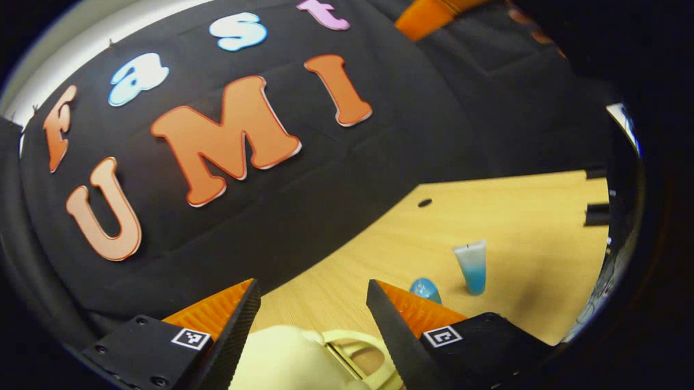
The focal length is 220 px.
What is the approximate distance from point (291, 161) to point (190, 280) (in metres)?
0.57

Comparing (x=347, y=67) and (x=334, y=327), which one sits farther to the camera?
(x=347, y=67)

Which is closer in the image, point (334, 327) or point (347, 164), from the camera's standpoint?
point (334, 327)

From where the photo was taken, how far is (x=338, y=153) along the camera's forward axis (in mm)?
749

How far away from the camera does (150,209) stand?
0.46 metres

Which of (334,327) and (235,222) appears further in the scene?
(235,222)

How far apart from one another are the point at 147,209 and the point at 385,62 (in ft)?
3.48

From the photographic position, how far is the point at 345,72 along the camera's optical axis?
739mm

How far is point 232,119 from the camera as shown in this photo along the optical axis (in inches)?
22.20

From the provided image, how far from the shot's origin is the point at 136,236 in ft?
1.42

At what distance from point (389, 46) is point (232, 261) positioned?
1105 millimetres

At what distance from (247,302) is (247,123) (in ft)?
2.07

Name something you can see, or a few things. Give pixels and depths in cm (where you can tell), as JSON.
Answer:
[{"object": "cream suitcase", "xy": [292, 382]}, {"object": "small round blue bottle", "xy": [425, 290], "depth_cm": 23.7}, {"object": "wooden table", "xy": [524, 211]}, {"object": "blue tube", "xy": [470, 267], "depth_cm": 27.0}]

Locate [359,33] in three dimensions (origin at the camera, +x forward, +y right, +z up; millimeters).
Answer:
(745, 97, 831)

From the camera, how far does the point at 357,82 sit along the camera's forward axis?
0.76 metres

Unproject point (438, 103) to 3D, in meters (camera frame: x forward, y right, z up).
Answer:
(0.792, 0.400, 0.424)

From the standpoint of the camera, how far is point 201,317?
0.07 meters

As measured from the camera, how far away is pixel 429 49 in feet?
2.36
